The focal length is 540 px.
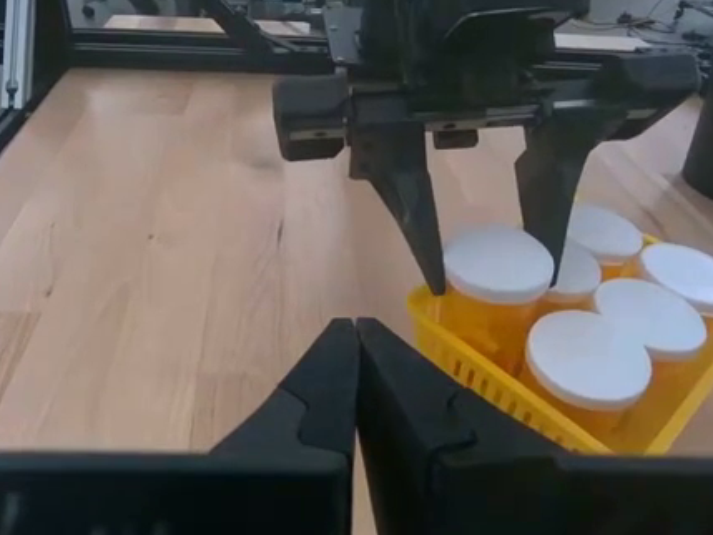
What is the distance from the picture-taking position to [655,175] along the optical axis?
506mm

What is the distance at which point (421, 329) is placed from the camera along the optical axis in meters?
0.264

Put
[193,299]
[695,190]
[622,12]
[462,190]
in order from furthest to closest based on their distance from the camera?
[622,12]
[695,190]
[462,190]
[193,299]

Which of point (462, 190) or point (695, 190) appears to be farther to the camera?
point (695, 190)

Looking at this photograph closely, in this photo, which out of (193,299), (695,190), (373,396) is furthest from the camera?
(695,190)

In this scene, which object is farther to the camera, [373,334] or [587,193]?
[587,193]

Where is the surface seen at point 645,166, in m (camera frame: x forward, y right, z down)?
(0.515, 0.260, -0.091)

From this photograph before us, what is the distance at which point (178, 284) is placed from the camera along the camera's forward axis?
32.7 centimetres

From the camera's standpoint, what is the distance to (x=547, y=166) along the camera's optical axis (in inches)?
10.19

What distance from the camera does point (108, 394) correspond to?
0.263 m

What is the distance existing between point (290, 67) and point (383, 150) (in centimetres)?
40.3

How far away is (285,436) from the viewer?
0.201 ft

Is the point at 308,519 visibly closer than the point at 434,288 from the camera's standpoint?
Yes

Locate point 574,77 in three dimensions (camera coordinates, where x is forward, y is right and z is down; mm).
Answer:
(639, 246, -217)

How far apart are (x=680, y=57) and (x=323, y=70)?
1.362 feet

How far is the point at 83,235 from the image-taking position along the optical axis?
0.352 m

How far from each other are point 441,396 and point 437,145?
0.214 m

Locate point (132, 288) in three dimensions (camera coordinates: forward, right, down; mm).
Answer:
(320, -138, 13)

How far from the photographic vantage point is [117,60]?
568 millimetres

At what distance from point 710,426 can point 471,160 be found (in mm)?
273

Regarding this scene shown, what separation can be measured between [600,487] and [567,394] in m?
0.197

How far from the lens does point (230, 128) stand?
1.612 ft

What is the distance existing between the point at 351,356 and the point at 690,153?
0.508m
